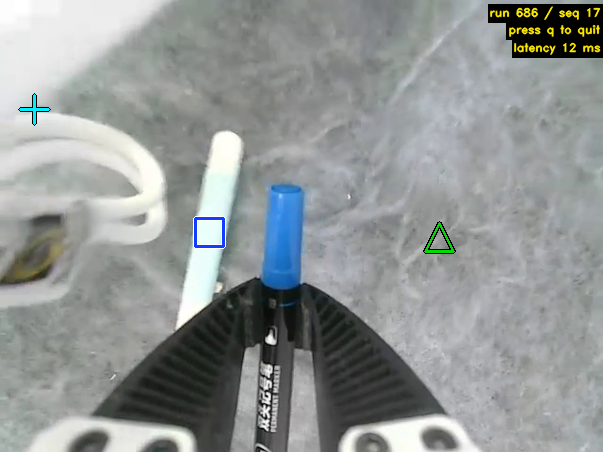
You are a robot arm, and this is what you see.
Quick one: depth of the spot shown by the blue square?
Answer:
0.167 metres, roughly.
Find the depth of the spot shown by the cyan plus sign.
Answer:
Maybe 0.158 metres.
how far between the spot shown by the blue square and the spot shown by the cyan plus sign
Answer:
Best guess: 0.078 metres.
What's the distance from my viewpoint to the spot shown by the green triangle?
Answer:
0.175 metres, roughly.
